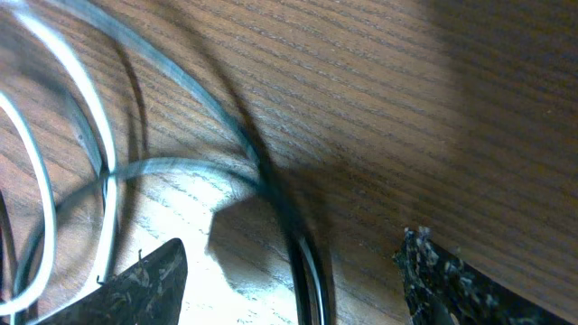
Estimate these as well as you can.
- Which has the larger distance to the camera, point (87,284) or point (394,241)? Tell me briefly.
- Point (87,284).
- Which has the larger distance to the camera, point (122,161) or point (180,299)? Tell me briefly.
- Point (122,161).
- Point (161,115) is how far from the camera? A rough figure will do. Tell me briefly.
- Maybe 0.11m.
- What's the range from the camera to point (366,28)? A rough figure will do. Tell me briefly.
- It's about 0.09m away.
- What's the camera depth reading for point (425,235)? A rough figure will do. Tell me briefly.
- Maybe 0.10m.
